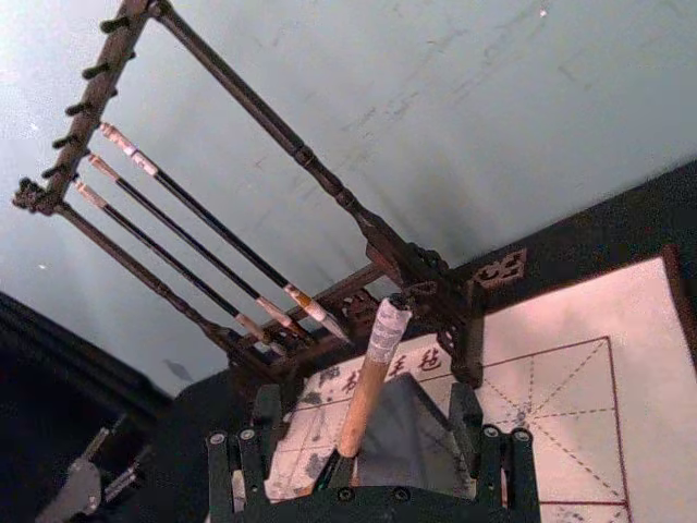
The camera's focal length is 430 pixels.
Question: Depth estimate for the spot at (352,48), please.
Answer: Looks like 33.9cm.

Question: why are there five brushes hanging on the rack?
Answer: there are actually only three brushes hanging on it.

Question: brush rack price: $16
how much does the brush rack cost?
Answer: $16

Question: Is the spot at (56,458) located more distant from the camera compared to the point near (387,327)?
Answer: yes

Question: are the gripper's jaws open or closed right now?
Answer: they're open, with a gap between the two jaws.

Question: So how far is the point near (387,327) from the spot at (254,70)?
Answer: approx 28.9cm

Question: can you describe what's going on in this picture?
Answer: a black gripper reaches in from the bottom of the view, near a wooden stick with a whitish wrapped end. behind it, a dark carved wooden rack holds some brushes in front of a pale wall. on the right there's a light practice sheet with a reddish square grid and dashed guide lines.

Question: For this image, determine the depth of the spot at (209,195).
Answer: The spot at (209,195) sits about 50.5cm away.

